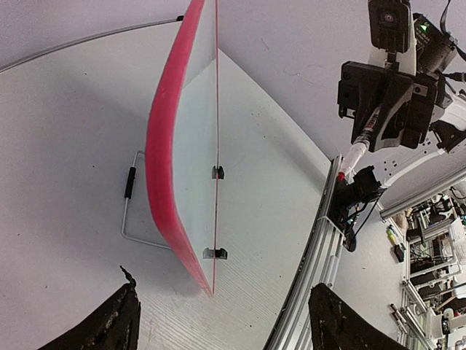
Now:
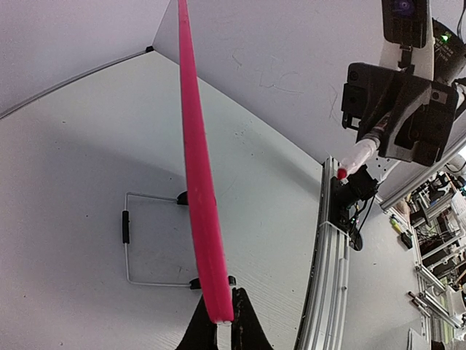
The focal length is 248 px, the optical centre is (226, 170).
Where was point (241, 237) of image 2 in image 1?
[239, 213]
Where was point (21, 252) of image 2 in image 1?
[23, 191]
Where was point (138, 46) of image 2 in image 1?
[170, 13]
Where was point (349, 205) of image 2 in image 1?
[350, 205]
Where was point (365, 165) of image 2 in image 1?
[372, 166]
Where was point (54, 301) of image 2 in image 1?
[47, 244]
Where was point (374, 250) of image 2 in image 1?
[366, 255]
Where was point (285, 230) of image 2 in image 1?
[283, 216]
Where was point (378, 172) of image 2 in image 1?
[383, 175]
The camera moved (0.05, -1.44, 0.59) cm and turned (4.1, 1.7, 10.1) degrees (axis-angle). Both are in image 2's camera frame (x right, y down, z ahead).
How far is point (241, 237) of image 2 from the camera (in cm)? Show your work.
Match in image 1: (239, 213)
Lens distortion: small
Corrected for the turn = (239, 213) rotated by (-4.1, -1.7, -10.1) degrees = (241, 229)
Disparity in y = 229 - 237 = -8 px, too small to triangulate
Depth ≈ 46.4 cm
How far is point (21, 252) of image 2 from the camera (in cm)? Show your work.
Match in image 1: (23, 191)
Lens distortion: too large to triangulate
Depth ≈ 25.4 cm
